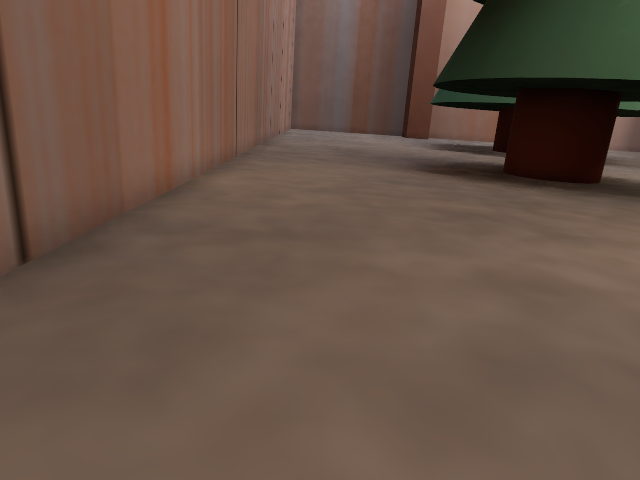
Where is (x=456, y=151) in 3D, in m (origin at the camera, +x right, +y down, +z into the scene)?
(0.524, -0.340, 1.631)

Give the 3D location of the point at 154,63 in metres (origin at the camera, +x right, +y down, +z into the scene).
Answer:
(-0.171, -0.183, 0.440)

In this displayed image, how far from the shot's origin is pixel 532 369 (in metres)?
0.180

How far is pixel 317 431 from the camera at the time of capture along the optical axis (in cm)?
13.7

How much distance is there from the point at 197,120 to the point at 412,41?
8.166 feet

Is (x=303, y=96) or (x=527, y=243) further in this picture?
(x=303, y=96)

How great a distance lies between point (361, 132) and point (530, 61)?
7.232 feet

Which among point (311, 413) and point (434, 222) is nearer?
point (311, 413)

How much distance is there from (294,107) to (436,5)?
1030mm

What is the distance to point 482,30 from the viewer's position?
812 millimetres

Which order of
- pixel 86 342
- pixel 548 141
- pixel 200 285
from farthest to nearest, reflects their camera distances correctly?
pixel 548 141, pixel 200 285, pixel 86 342

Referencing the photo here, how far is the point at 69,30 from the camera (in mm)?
288

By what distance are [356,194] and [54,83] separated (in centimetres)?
36.7

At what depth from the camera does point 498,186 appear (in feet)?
2.416

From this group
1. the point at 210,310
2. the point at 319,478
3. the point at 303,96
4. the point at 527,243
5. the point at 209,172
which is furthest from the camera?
the point at 303,96

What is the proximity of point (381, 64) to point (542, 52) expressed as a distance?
7.247 feet

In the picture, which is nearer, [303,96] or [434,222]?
[434,222]

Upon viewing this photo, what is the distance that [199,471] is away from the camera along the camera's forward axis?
119 millimetres

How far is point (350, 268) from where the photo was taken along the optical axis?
28.7 centimetres

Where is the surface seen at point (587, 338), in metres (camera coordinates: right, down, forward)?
(0.133, 0.049, 0.211)

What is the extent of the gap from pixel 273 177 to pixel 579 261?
0.446 m

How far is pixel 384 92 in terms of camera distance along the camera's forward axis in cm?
279.7

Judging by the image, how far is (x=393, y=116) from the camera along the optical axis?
111.80 inches
